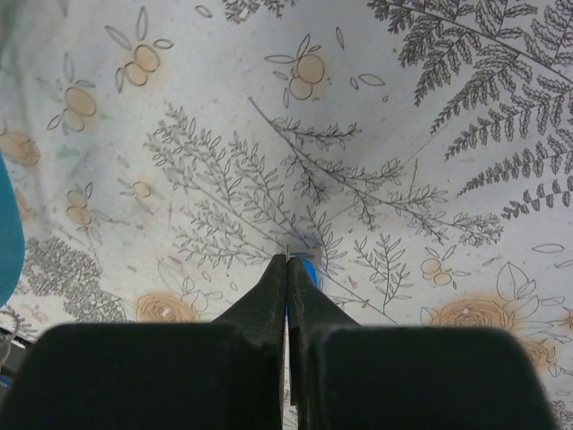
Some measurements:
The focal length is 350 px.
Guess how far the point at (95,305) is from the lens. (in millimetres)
The point at (95,305) sits about 214 mm away.

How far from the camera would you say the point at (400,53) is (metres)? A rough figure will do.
That's 0.12 m.

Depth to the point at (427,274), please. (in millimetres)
It's 169 mm away.

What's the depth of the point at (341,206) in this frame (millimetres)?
I'd estimate 154 mm.

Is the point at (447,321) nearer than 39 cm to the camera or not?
Yes

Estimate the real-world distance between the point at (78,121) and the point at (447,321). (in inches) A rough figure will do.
Straight line: 8 in.

